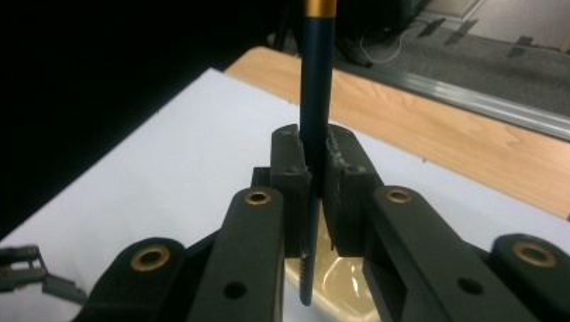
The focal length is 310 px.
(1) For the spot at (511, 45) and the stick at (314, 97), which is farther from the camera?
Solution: The spot at (511, 45).
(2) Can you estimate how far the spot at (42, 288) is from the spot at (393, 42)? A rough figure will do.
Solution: Around 1688 mm.
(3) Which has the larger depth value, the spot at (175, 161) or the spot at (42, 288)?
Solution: The spot at (175, 161).
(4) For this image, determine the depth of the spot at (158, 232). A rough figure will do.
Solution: Around 370 mm.
